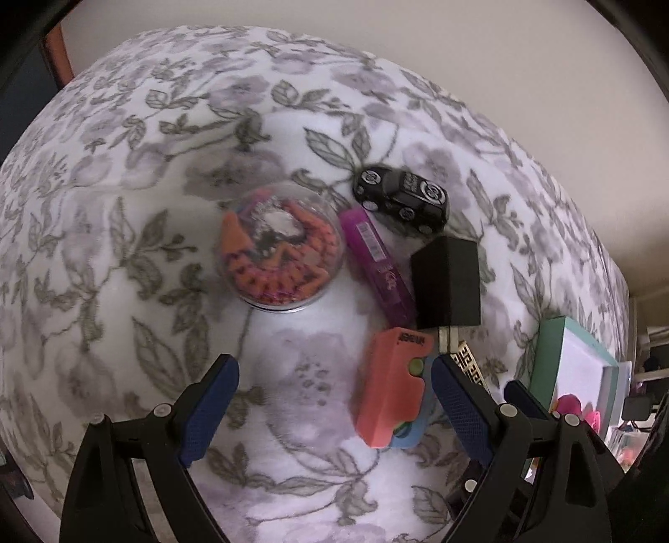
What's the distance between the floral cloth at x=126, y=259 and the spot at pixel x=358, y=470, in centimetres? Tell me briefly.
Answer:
Going straight from the floral cloth at x=126, y=259 to the spot at pixel x=358, y=470 covers 20.8cm.
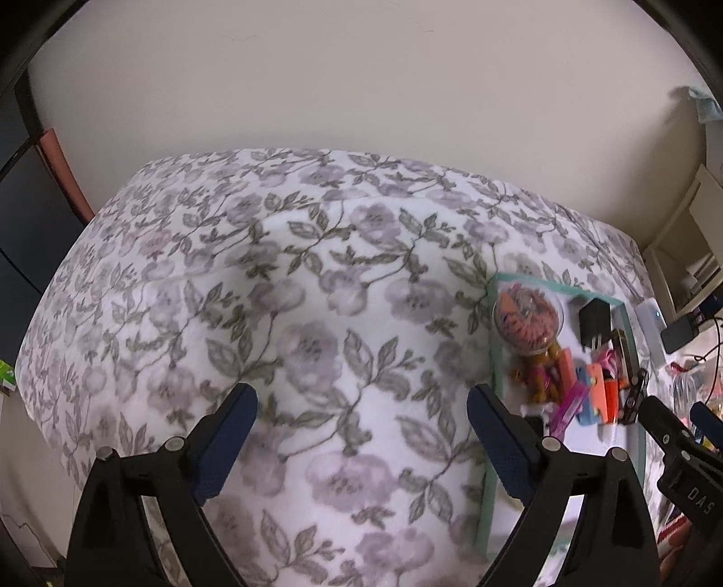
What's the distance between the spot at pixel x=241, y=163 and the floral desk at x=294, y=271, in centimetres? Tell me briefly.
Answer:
Going straight from the spot at pixel x=241, y=163 to the floral desk at x=294, y=271 covers 32.8cm.
